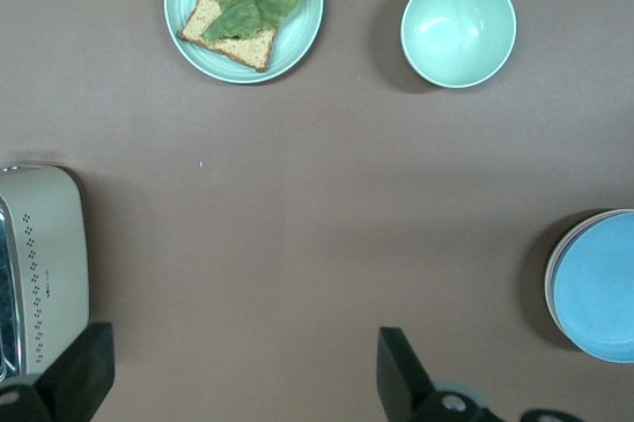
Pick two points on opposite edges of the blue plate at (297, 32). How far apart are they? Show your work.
Real span ≈ 19.9 cm
Edge pixels: (164, 1), (323, 1)
Span in pixels = 323 − 164 = 159 px
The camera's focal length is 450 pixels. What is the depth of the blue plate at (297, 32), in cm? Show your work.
Distance from the camera = focal length × real span / span in pixels = 450 × 19.9 / 159 = 56.3 cm
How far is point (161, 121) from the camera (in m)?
0.599
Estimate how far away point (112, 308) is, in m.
0.632
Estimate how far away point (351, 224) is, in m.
0.609
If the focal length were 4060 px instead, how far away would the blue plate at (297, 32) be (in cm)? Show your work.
Distance from the camera = focal length × real span / span in pixels = 4060 × 19.9 / 159 = 508.1 cm
